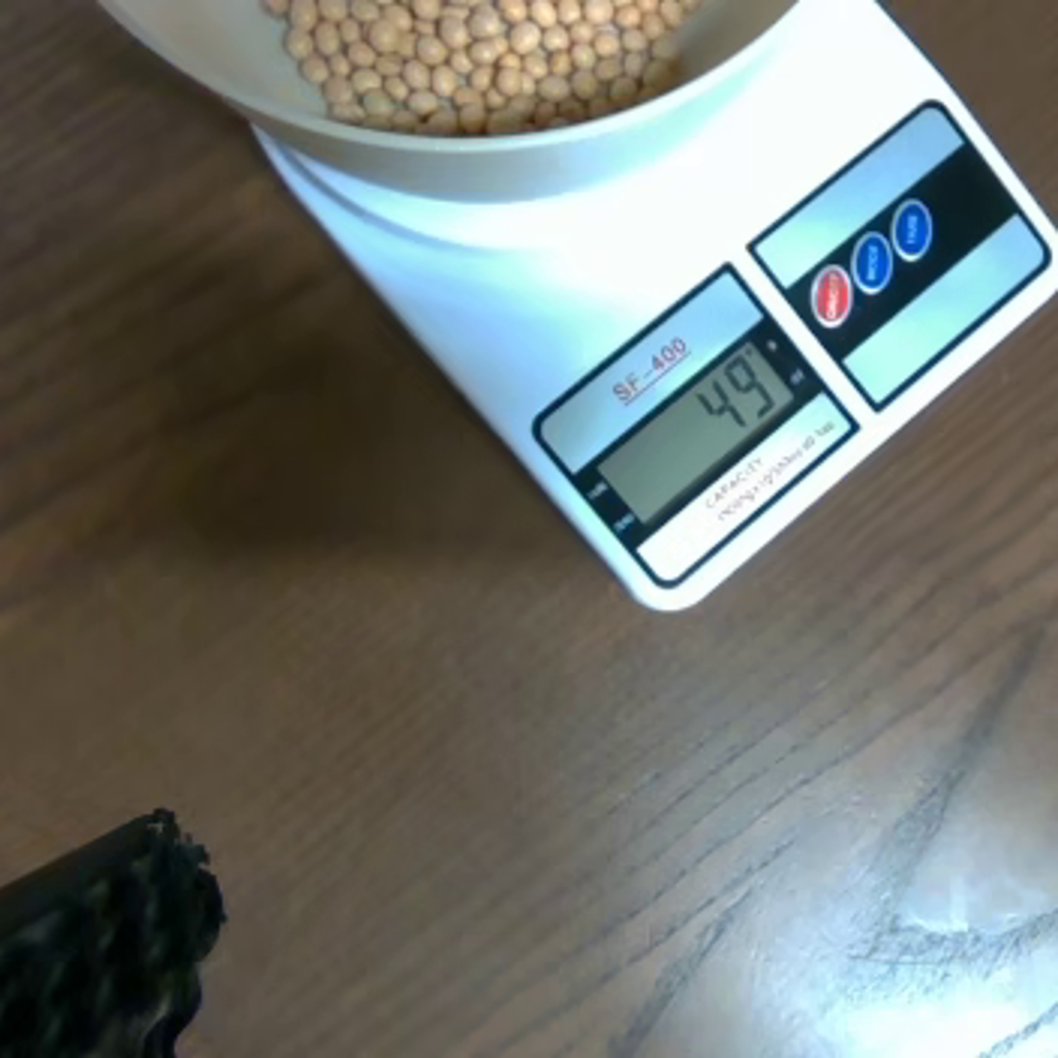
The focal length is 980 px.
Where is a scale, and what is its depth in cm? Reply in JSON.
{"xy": [698, 326], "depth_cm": 25.2}
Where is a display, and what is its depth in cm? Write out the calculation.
Location: (704, 425)
Edge pixels: (619, 497), (773, 371)
Apparent span = sqrt((773 - 619)**2 + (497 - 371)**2) = 199 px
Real span ~ 5.2 cm
Distance = focal length * real span / apparent span = 980 * 5.2 / 199 = 25.6 cm
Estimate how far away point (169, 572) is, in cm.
25.6
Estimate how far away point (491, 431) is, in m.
0.266
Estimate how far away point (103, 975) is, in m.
0.083
